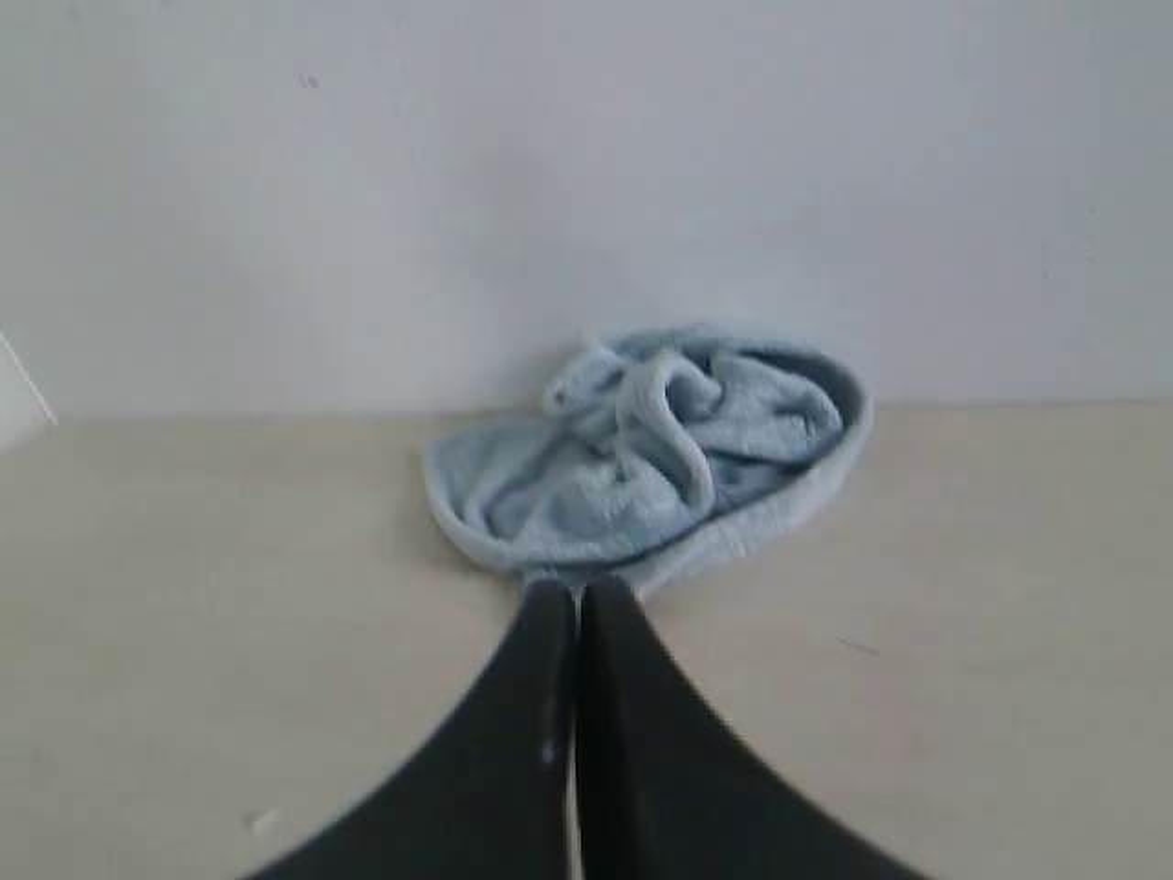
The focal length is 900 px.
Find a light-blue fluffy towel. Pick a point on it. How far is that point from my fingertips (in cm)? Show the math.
Where the fingertips would meet: at (579, 643), depth ≈ 12.0 cm
Light-blue fluffy towel: at (686, 444), depth ≈ 58.5 cm
Ahead = object depth − fingertip depth = 58.5 − 12.0 = 46.5 cm
Right of the fingertips ≈ 6.7 cm
Down from the fingertips ≈ -0.5 cm
Straight-line distance = √(ahead² + right² + down²) = √(46.5² + 6.7² + (-0.5)²) = 47.0 cm
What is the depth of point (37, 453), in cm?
104.8
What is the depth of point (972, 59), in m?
0.526
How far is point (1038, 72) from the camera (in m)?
0.518
